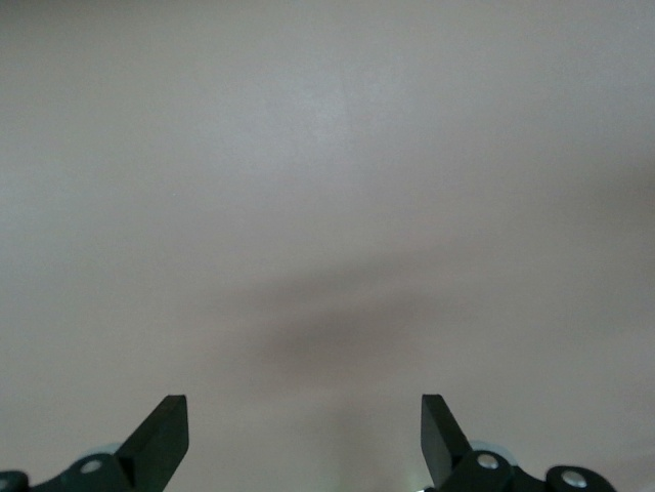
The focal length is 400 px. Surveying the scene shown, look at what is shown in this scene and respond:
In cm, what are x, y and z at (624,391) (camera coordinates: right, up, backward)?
(47.4, -22.6, -63.4)

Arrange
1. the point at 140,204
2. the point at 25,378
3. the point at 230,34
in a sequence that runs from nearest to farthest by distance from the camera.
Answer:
the point at 230,34, the point at 140,204, the point at 25,378

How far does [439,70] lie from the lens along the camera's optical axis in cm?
54.8

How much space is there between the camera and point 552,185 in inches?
22.68

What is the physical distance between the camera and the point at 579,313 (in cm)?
61.1

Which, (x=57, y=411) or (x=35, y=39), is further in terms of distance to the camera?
(x=57, y=411)

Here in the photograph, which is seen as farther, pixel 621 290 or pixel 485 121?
pixel 621 290

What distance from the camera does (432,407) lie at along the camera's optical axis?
13.8 cm

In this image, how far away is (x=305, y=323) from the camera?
0.61m

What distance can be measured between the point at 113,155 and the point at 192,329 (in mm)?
282

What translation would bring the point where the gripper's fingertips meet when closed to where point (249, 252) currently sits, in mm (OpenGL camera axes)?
(-111, 59, -429)

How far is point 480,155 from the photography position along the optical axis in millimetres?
568

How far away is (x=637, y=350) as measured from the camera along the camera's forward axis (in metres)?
0.62

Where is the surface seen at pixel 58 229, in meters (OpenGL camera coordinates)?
(-0.406, 0.032, -0.587)

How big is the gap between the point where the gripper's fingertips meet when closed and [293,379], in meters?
0.49

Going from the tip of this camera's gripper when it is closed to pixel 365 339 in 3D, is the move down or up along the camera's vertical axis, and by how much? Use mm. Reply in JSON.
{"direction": "down", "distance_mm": 77}

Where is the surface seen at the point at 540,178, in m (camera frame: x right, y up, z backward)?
(0.306, 0.104, -0.575)

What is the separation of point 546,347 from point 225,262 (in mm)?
516

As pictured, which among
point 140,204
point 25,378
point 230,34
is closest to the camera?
point 230,34

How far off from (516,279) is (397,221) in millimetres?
204

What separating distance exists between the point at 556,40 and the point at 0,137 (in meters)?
0.79

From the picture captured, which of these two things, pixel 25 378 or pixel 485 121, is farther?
pixel 25 378

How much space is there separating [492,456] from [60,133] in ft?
2.18

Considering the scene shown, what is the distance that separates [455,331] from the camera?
0.62 meters

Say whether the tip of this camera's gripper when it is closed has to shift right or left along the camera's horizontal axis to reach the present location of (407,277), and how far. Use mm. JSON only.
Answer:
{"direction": "right", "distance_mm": 127}

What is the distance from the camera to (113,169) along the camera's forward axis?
571mm

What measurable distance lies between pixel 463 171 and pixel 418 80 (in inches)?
5.63
